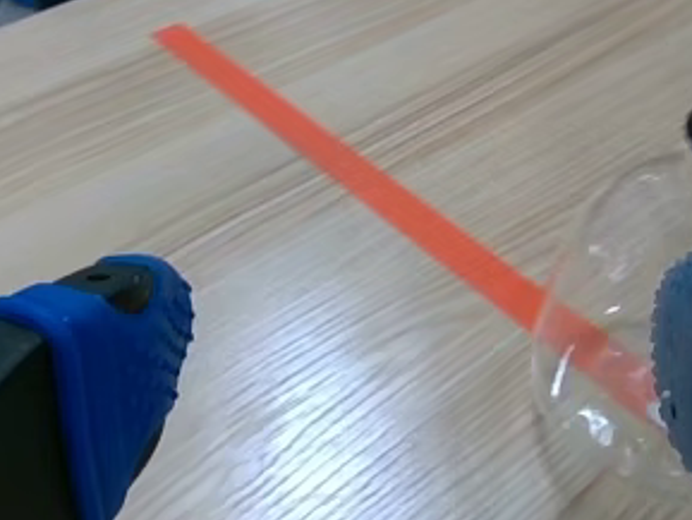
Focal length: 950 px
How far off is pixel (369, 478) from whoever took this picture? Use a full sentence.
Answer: The depth of pixel (369, 478) is 304 millimetres.
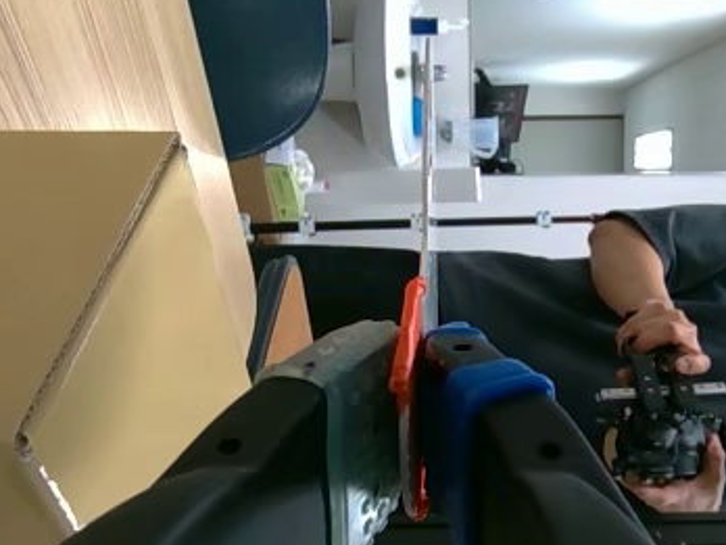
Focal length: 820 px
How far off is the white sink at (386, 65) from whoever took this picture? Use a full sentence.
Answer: The depth of the white sink at (386, 65) is 2394 millimetres.
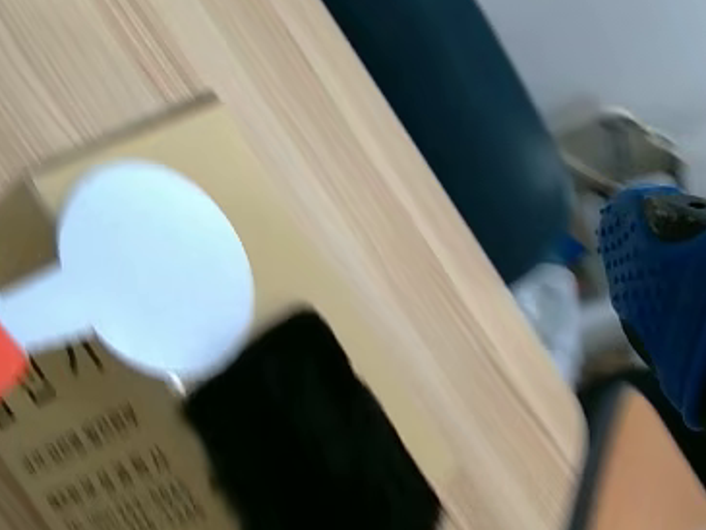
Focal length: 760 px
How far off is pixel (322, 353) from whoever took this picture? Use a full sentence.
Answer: The depth of pixel (322, 353) is 270 millimetres.
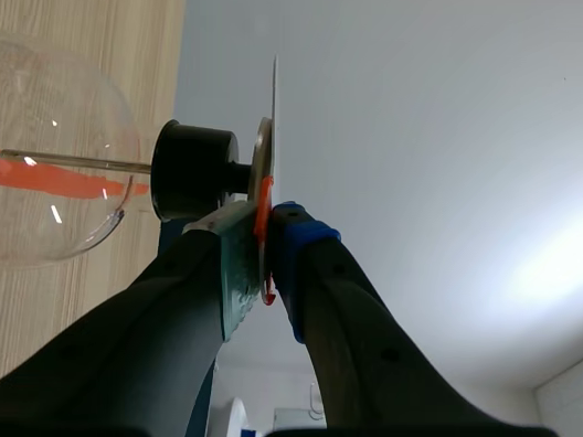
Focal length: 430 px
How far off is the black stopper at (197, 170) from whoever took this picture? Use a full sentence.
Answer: The depth of the black stopper at (197, 170) is 156 millimetres.
